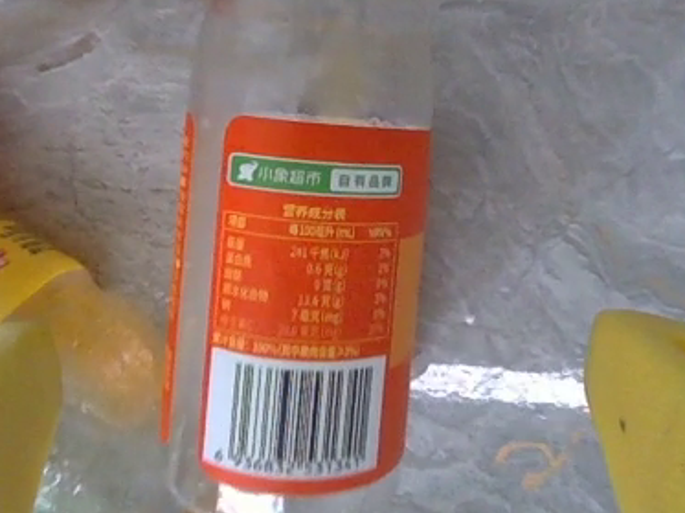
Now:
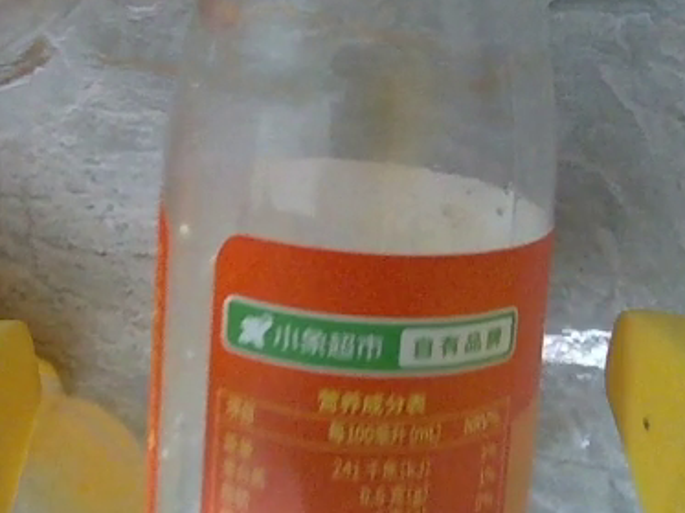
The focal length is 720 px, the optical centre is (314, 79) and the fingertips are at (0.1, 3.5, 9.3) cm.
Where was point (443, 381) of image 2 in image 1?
[356, 202]
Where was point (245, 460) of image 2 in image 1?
[239, 251]
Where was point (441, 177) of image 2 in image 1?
[361, 90]
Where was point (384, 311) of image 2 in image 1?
[322, 157]
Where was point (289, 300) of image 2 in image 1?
[267, 152]
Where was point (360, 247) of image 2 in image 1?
[309, 122]
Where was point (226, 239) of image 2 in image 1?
[232, 119]
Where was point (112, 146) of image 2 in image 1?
[139, 109]
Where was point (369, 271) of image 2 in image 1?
[314, 132]
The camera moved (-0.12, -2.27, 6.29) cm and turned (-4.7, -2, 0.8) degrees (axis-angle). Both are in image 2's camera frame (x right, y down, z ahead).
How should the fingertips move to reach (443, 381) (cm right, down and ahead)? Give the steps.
Same point in image 1: (356, 202)
Lens distortion: small
Corrected for the turn = (356, 202) rotated by (4.7, 2, -0.8) degrees = (382, 141)
Parallax in y = 141 − 381 = -240 px
Pixels from centre = 141 − 79 = 62 px
Depth = (focal length × move down − pixels from centre × move ahead) ÷ parallax = (720 × (-2.27) − 62 × 6.29) ÷ (-240) = (-1634.4 − 389.98) ÷ (-240) = -2024.38 ÷ (-240) = 8.4 cm
Right of the camera = (x − centre x) × depth ÷ focal length = (443 − 314) × 8.4 ÷ 720 = 1.5 cm
Down from the camera = (y − centre y) × depth ÷ focal length = (381 − 79) × 8.4 ÷ 720 = 3.5 cm
Offset = (right, down, depth) − fingertips = (1.5, 3.5, 8.4) − (0.1, 3.5, 9.3) = (1.4, 0.0, -0.9) cm
Between the fingers? yes
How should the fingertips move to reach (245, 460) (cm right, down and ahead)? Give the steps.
Same point in image 1: (239, 251)
Lens distortion: small
Corrected for the turn = (239, 251) rotated by (4.7, 2, -0.8) degrees = (267, 190)
Parallax in y = 190 − 460 = -270 px
Pixels from centre = 190 − 79 = 111 px
Depth = (focal length × move down − pixels from centre × move ahead) ÷ parallax = (720 × (-2.27) − 111 × 6.29) ÷ (-270) = (-1634.4 − 698.19) ÷ (-270) = -2332.59 ÷ (-270) = 8.6 cm
Right of the camera = (x − centre x) × depth ÷ focal length = (245 − 314) × 8.6 ÷ 720 = -0.8 cm
Down from the camera = (y − centre y) × depth ÷ focal length = (460 − 79) × 8.6 ÷ 720 = 4.6 cm
Offset = (right, down, depth) − fingertips = (-0.8, 4.6, 8.6) − (0.1, 3.5, 9.3) = (-0.9, 1.1, -0.7) cm
Between the fingers? yes
